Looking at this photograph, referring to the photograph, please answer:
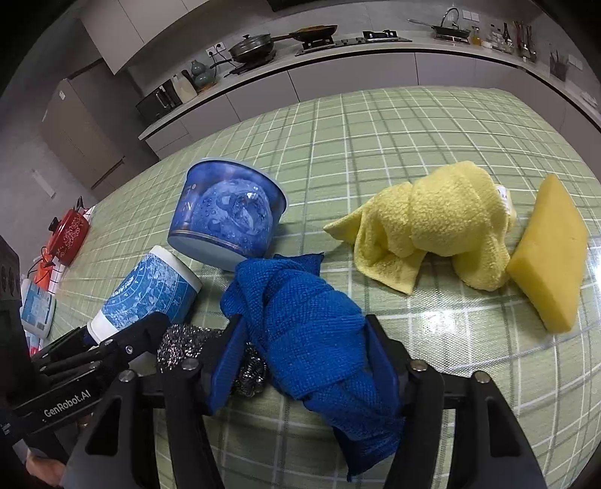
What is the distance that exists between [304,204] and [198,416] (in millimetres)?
174

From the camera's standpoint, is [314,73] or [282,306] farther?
[314,73]

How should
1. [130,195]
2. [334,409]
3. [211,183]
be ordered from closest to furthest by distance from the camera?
[334,409], [211,183], [130,195]

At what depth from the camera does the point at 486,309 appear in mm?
105

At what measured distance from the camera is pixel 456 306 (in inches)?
4.50

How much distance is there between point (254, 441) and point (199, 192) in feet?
0.52

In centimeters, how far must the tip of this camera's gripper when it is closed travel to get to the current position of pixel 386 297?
5.2

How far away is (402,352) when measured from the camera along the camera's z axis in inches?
3.18

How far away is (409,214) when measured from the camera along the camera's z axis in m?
0.10

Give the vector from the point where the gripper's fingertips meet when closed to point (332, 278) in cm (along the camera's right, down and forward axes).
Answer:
(1.8, -2.4, 2.1)

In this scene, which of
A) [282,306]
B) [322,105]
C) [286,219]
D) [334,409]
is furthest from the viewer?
[322,105]

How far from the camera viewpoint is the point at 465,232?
90mm

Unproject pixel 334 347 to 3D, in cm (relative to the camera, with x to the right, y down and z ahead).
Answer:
(1.3, 3.6, 9.0)

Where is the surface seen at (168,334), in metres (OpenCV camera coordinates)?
(-0.080, 0.045, 0.116)

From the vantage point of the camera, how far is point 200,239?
121mm

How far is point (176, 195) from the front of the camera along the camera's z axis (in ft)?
0.95

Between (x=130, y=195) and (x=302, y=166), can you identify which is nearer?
(x=302, y=166)

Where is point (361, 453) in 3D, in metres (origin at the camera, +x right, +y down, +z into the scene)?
(0.028, 0.093, 0.079)

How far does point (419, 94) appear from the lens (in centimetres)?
25.3

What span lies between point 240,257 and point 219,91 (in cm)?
158.8

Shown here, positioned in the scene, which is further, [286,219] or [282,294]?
[286,219]

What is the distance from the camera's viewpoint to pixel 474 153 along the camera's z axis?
0.17 m

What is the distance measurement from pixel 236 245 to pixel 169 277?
0.180 ft

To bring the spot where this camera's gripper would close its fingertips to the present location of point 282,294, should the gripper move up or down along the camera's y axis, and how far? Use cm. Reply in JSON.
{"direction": "up", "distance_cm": 2.0}

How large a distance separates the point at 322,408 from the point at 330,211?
142mm

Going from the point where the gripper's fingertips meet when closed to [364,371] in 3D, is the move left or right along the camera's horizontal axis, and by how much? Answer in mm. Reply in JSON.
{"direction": "right", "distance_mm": 25}

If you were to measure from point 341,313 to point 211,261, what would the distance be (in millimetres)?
91
